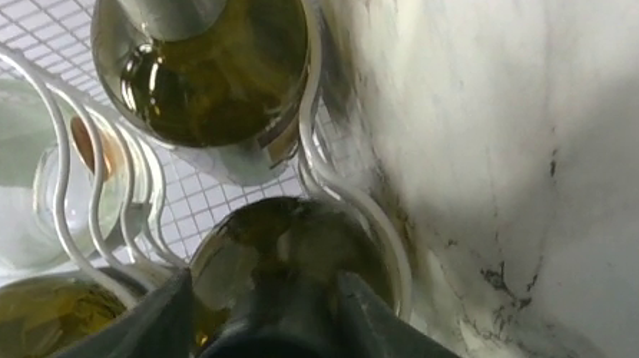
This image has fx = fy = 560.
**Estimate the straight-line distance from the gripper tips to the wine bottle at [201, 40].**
6.9 cm

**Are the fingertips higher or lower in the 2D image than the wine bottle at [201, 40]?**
lower

